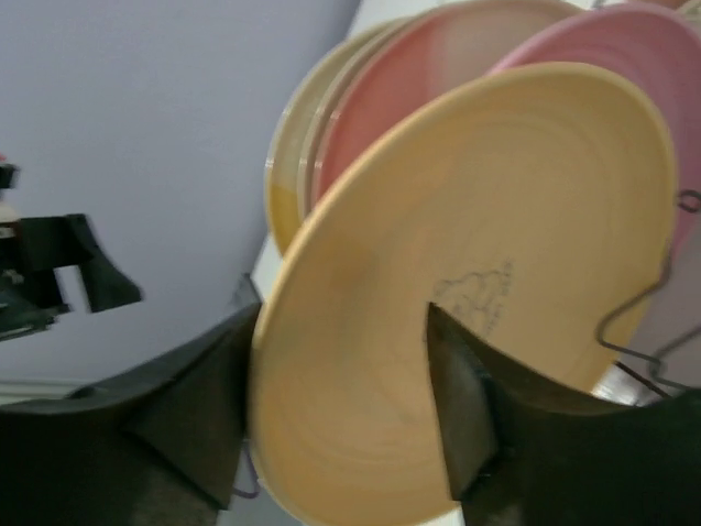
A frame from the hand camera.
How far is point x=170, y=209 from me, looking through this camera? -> Approximately 796 mm
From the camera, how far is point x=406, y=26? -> Approximately 213 mm
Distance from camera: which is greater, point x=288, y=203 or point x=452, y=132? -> Point x=288, y=203
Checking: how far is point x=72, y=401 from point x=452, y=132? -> Approximately 110 mm
